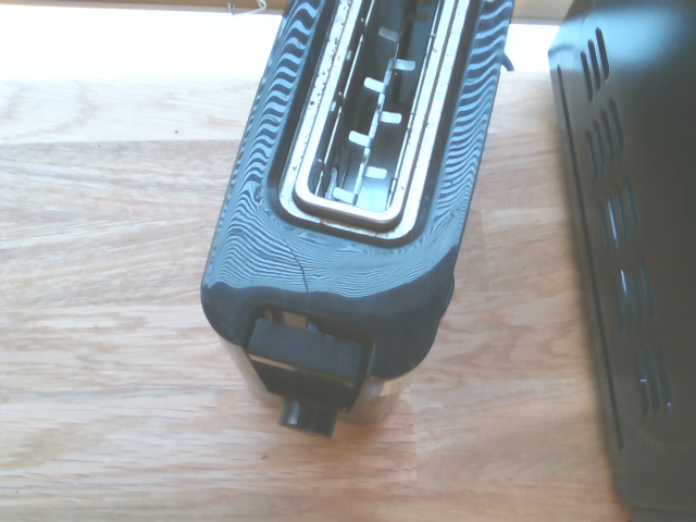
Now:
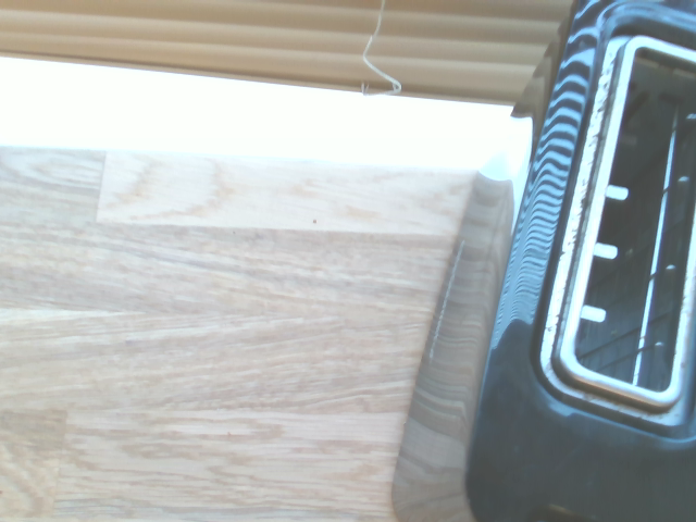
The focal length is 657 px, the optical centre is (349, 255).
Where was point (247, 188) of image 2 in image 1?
[111, 105]
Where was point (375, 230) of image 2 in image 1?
[235, 136]
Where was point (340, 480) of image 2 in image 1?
[201, 360]
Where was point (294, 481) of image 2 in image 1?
[157, 363]
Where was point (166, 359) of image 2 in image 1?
[37, 263]
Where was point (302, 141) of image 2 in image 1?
[165, 59]
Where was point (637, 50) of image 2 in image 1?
out of view
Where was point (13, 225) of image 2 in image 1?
out of view
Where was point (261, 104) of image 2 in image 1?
[126, 27]
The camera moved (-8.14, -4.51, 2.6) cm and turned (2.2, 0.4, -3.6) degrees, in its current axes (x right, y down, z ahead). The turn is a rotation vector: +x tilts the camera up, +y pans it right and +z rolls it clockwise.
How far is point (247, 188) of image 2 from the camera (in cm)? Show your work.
In image 1: (111, 105)
Lens distortion: small
Corrected for the turn = (111, 105) rotated by (-2.2, -0.4, 3.6) degrees = (117, 116)
Shift in x = 117 - 247 = -130 px
Pixels from centre = 117 - 349 = -232 px
Depth = (focal length * move right - pixels from centre * move ahead) / shift = (657 * (-8.14) - (-232) * 2.6) / (-130) = (-5347.98 - (-603.2)) / (-130) = -4744.78 / (-130) = 36.5 cm
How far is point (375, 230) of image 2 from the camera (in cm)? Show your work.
In image 1: (235, 136)
Lens distortion: small
Corrected for the turn = (235, 136) rotated by (-2.2, -0.4, 3.6) degrees = (238, 155)
Shift in x = 238 - 375 = -137 px
Pixels from centre = 238 - 349 = -111 px
Depth = (focal length * move right - pixels from centre * move ahead) / shift = (657 * (-8.14) - (-111) * 2.6) / (-137) = (-5347.98 - (-288.6)) / (-137) = -5059.38 / (-137) = 36.9 cm
